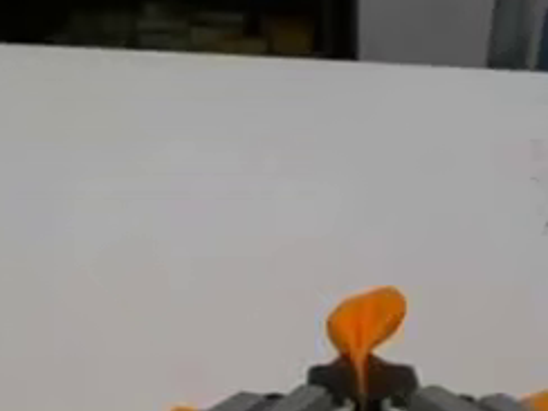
Pick the nearer of the spot at pixel [495, 50] and the spot at pixel [50, 227].
Answer: the spot at pixel [50, 227]
Pick the nearer of the spot at pixel [64, 7] and the spot at pixel [416, 207].
Answer: the spot at pixel [416, 207]
Pick the nearer of the spot at pixel [75, 16] and the spot at pixel [135, 326].
Answer: the spot at pixel [135, 326]
Check whether the distance from the camera to the spot at pixel [142, 272] exceeds 60 cm. (yes/no)
Answer: no
